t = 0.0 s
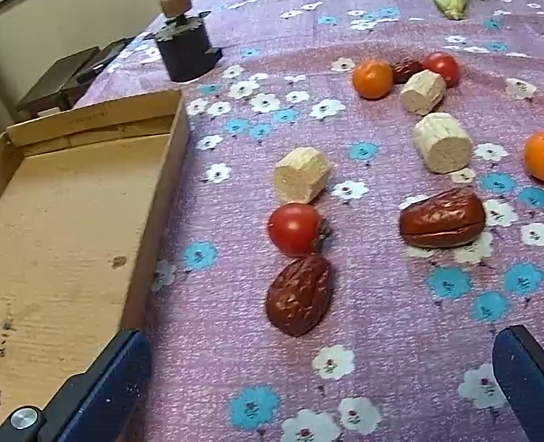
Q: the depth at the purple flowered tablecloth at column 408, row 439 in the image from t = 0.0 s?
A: about 14.8 cm
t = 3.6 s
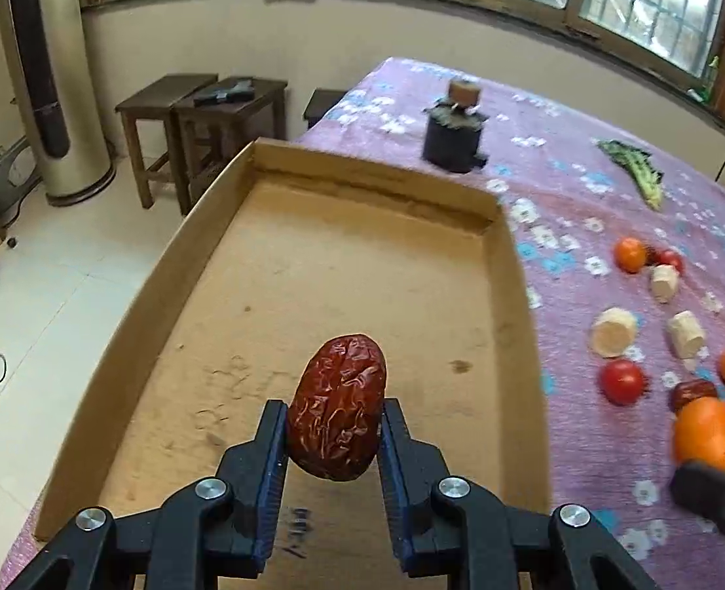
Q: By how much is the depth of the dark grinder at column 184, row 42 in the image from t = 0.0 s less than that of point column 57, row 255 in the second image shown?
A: 87.7 cm
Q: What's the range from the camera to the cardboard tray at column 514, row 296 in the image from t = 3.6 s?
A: about 24.6 cm
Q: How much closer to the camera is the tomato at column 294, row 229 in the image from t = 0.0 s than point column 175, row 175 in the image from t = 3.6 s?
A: 112.4 cm
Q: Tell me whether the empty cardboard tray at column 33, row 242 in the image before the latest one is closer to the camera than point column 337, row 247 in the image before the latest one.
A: no
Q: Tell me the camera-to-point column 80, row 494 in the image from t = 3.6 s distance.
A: about 12.6 cm
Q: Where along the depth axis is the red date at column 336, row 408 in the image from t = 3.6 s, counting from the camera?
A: about 10.5 cm
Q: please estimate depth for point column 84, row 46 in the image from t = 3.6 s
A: about 117.3 cm
